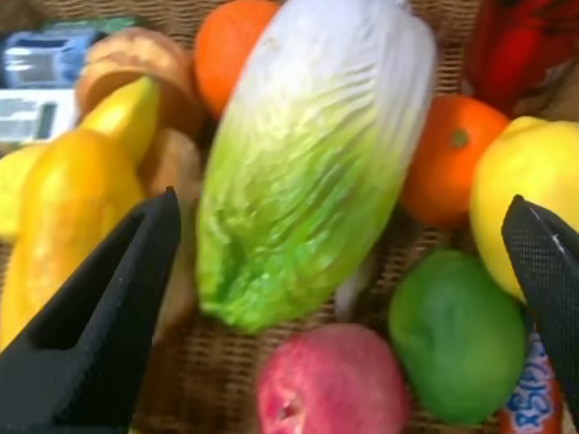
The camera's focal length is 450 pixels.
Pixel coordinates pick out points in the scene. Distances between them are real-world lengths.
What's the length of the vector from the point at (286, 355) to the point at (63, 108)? 8.5 inches
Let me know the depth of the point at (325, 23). 8.0 inches
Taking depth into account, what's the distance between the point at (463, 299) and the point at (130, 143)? 7.2 inches
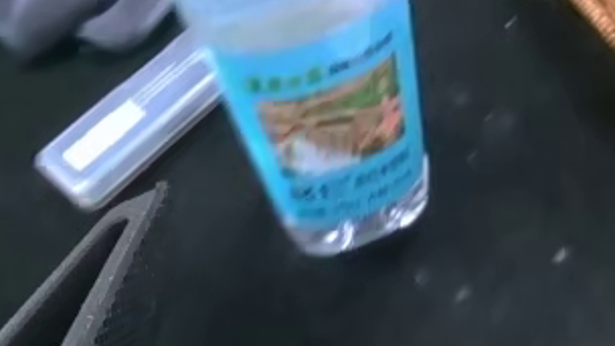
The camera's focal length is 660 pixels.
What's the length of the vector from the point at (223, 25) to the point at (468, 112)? 5.7 inches
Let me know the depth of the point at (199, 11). 6.2 inches
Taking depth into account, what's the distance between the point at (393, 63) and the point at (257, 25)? 1.6 inches
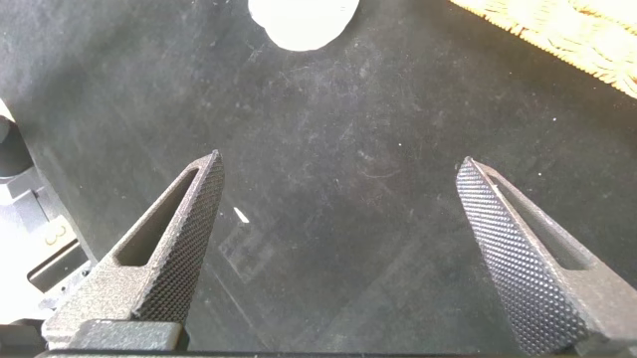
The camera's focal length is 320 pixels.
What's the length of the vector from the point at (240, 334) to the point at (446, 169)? 9.4 inches
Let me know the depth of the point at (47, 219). 19.3 inches
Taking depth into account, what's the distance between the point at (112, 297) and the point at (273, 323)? 9.6 inches
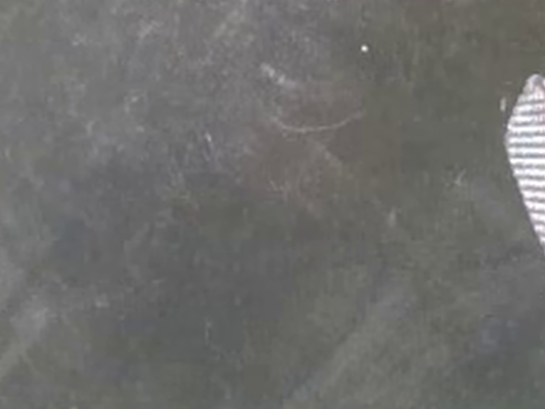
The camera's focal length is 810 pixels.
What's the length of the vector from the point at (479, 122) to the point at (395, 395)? 3.5 inches
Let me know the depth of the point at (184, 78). 11.3 inches
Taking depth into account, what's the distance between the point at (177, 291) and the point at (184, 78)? 3.0 inches
